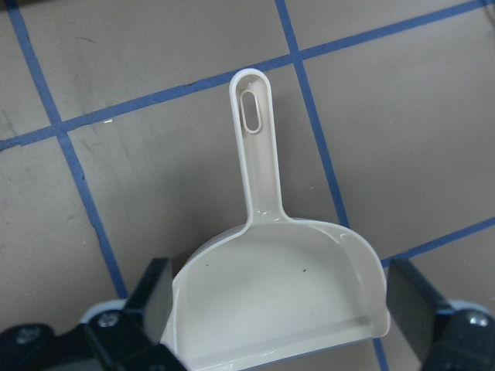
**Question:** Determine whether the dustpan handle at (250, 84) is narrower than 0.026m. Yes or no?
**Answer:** No.

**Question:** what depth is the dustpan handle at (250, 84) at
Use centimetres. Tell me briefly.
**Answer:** The camera is separated from the dustpan handle at (250, 84) by 33.9cm.

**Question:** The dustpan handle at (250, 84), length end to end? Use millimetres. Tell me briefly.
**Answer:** In the real world, the longest dimension of the dustpan handle at (250, 84) is about 147mm.

